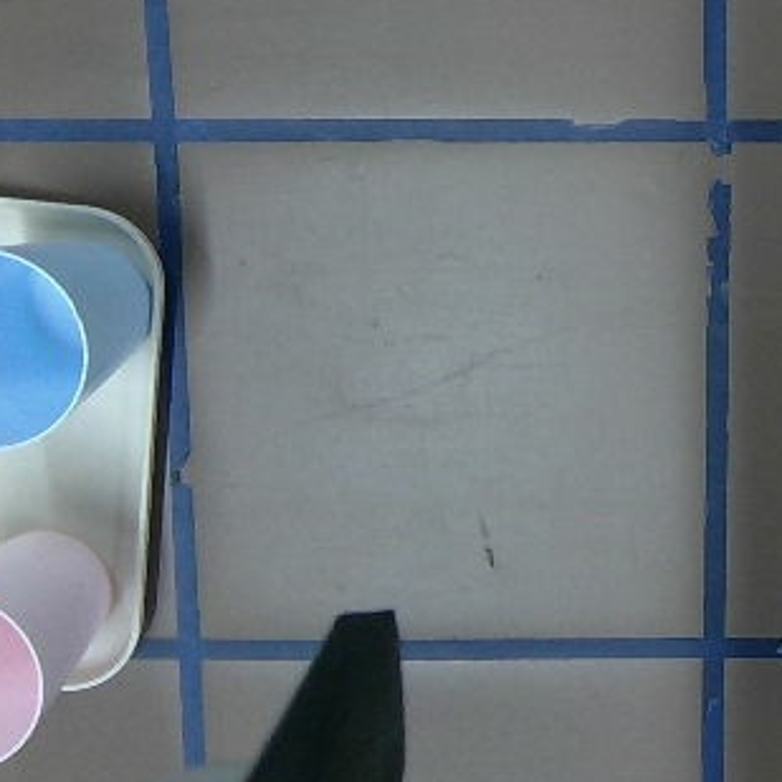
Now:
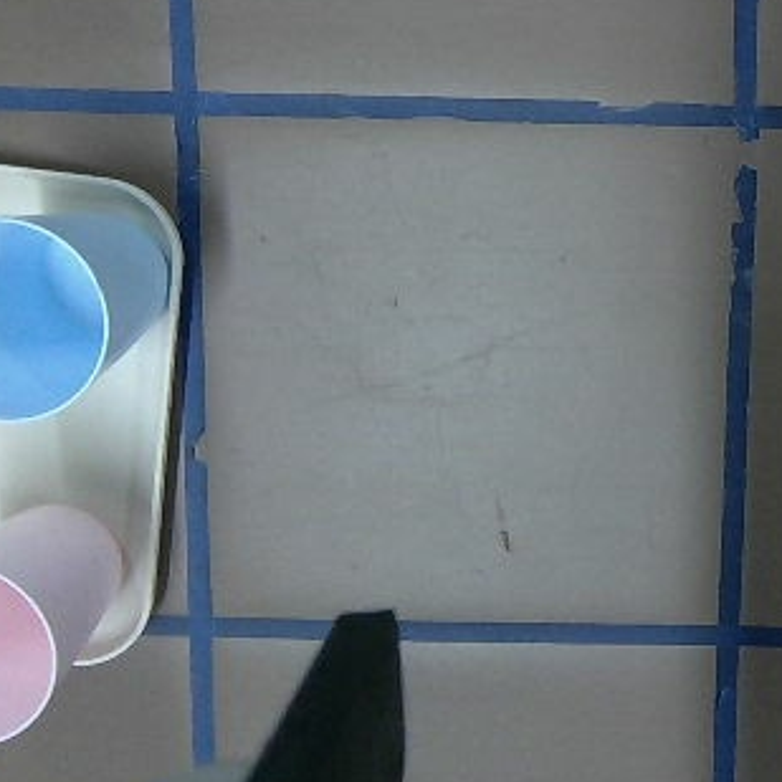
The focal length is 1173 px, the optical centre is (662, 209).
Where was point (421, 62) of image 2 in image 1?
[396, 84]
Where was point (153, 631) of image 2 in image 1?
[142, 654]
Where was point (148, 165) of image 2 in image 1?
[128, 193]
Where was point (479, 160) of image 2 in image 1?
[455, 180]
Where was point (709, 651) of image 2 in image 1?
[696, 664]
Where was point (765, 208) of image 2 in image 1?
[740, 222]
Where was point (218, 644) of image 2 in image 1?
[208, 666]
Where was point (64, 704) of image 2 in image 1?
[52, 729]
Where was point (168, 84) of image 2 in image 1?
[147, 112]
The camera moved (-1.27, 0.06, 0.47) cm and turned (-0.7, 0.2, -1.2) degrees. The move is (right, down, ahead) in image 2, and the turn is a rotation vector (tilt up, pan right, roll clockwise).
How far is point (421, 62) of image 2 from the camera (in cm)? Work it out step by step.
Match in image 1: (396, 84)
Lens distortion: small
Corrected for the turn = (396, 84) rotated by (0.7, -0.2, 1.2) degrees = (394, 64)
Shift in x = 394 - 421 = -27 px
Pixels from centre = 394 - 662 = -268 px
Depth = (focal length * move right - pixels from centre * move ahead) / shift = (1173 * (-1.27) - (-268) * 0.47) / (-27) = (-1489.71 - (-125.96)) / (-27) = -1363.75 / (-27) = 50.5 cm
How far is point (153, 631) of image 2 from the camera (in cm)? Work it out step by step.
Match in image 1: (142, 654)
Lens distortion: small
Corrected for the turn = (142, 654) rotated by (0.7, -0.2, 1.2) degrees = (130, 627)
Shift in x = 130 - 153 = -23 px
Pixels from centre = 130 - 662 = -532 px
Depth = (focal length * move right - pixels from centre * move ahead) / shift = (1173 * (-1.27) - (-532) * 0.47) / (-23) = (-1489.71 - (-250.04)) / (-23) = -1239.67 / (-23) = 53.9 cm
